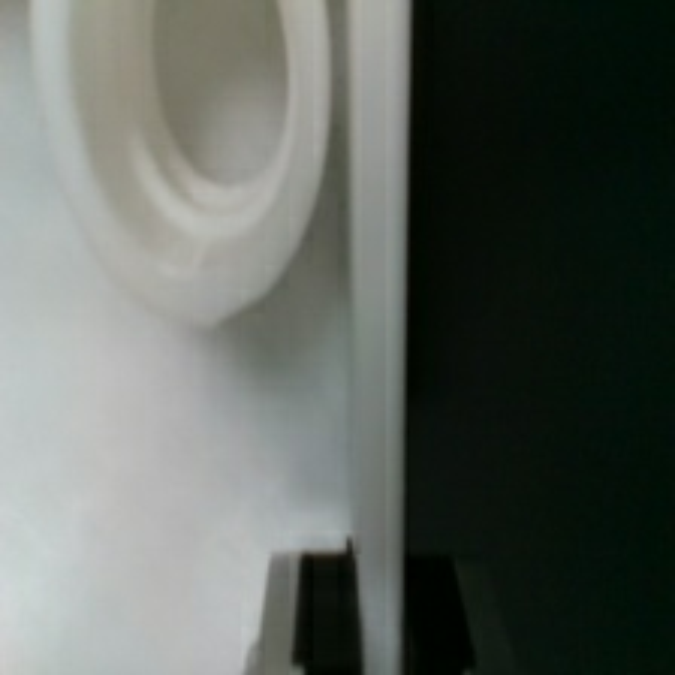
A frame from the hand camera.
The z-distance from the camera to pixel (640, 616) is 124 mm.
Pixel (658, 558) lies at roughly 121 mm from the camera.
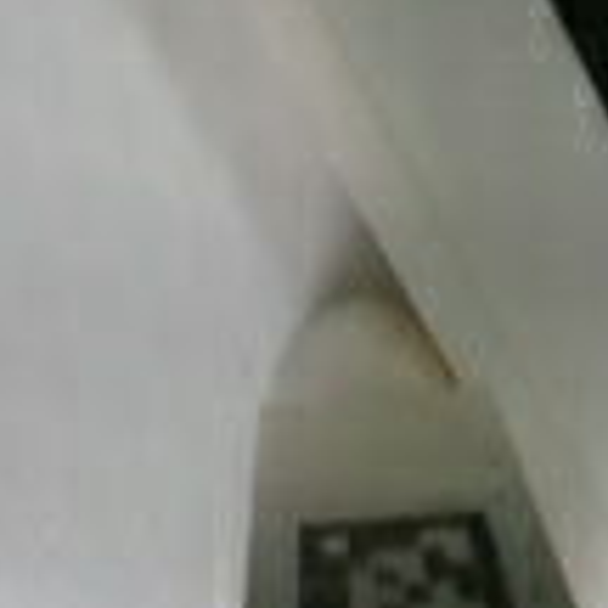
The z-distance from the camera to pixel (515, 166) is 111 mm.
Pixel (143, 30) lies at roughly 134 mm from the camera.
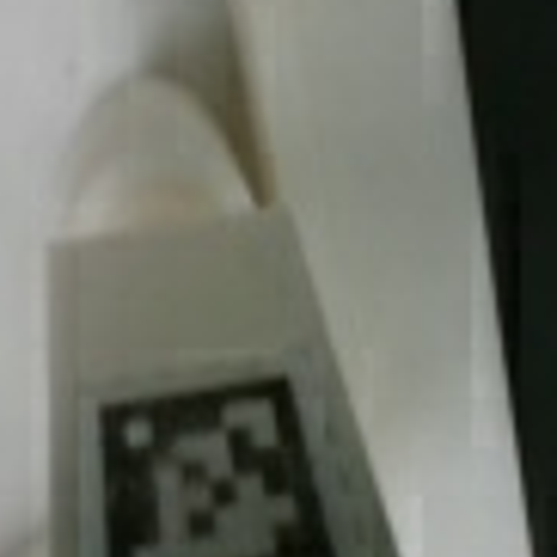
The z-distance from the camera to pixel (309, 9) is 128 mm.
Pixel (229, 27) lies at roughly 152 mm from the camera.
